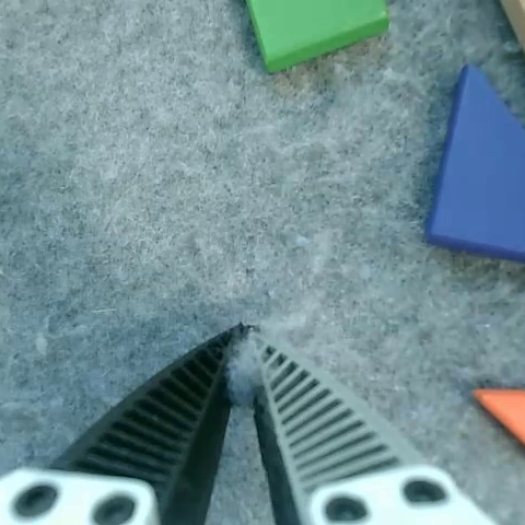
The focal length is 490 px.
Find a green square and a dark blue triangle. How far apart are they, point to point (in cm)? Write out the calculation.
Green square: at (314, 28), depth ≈ 13.2 cm
Dark blue triangle: at (504, 196), depth ≈ 11.8 cm
Gap across the image ≈ 6.4 cm
Depth gap = 13.2 - 11.8 = 1.4 cm
Total distance = √(gap across the image² + depth gap²) = √(6.4² + 1.4²) = 6.6 cm
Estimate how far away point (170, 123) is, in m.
0.145
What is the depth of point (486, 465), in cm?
12.1
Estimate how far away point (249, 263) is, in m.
0.137
